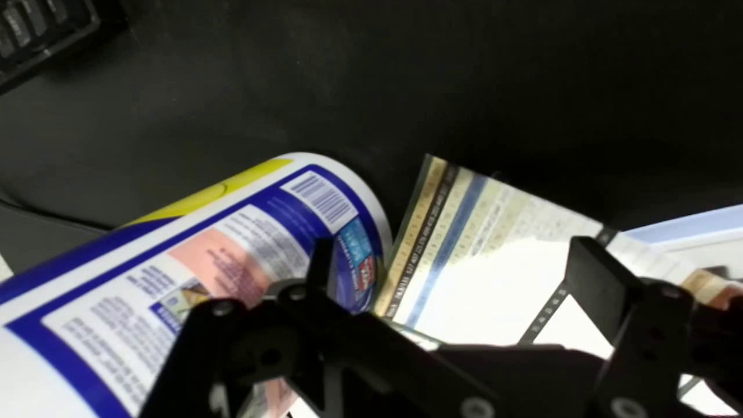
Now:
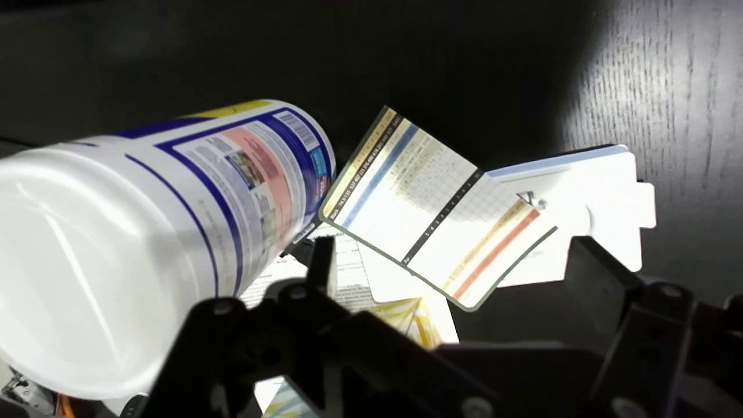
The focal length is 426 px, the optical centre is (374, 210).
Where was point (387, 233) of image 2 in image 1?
[472, 329]
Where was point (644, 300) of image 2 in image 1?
on the gripper
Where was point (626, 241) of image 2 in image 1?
out of view
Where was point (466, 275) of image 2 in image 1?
hidden
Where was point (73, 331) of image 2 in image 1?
out of view
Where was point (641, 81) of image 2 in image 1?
out of view
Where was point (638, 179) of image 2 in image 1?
out of view
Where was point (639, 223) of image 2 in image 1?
out of view
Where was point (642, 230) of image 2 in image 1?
out of view
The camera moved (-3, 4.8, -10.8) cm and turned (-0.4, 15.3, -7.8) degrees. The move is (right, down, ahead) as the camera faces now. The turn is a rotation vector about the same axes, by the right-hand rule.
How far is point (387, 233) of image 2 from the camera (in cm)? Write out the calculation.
In image 1: (472, 329)
Lens distortion: small
Corrected for the turn = (472, 329) rotated by (0.4, -15.3, 7.8) degrees = (340, 328)
Disparity in y = 328 - 233 = 95 px
Pixels from centre = 328 - 210 = 118 px
Depth = (focal length · move down - pixels from centre · move ahead) / disparity = (426 · 4.8 - 118 · (-10.8)) / 95 = (2044.8 - (-1274.4)) / 95 = 3319.2 / 95 = 34.9 cm
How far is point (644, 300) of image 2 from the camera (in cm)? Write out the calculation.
In image 1: it moves with the camera, so can't triangulate
Depth by eye ≈ 11.4 cm
